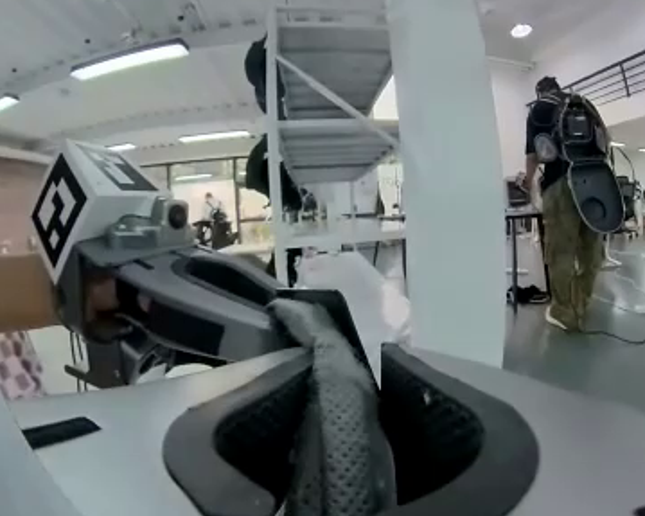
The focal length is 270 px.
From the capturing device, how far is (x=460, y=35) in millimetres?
577

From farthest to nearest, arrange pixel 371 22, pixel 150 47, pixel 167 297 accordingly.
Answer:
pixel 150 47 > pixel 371 22 > pixel 167 297

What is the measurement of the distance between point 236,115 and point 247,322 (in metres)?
4.533

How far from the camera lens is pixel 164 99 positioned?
128.43 inches

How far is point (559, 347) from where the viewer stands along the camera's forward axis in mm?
1163

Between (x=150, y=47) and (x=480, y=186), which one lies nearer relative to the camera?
(x=480, y=186)

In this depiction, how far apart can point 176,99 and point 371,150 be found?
3.533 m

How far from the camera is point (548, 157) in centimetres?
119.6

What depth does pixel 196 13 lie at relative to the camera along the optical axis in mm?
1625

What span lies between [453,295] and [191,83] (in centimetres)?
383.5

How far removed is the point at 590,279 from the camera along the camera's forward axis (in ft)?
4.159

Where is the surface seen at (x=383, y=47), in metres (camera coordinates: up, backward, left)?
(0.922, -0.956, -0.256)

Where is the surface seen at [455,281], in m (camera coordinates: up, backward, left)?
(-0.075, -0.723, -0.376)

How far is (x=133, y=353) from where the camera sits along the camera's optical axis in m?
0.155

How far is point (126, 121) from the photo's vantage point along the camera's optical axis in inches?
146.27

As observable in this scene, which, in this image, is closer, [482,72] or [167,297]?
[167,297]

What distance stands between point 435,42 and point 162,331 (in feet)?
2.935

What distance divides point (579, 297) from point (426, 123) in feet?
5.328

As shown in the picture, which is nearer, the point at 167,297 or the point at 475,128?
the point at 167,297

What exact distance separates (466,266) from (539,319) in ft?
4.576

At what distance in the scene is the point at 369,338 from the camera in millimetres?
1032

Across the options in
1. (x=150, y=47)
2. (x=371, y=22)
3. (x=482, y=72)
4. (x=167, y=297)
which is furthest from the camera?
(x=150, y=47)

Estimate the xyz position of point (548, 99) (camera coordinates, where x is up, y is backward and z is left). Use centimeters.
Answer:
(93.0, -114.3, -138.1)
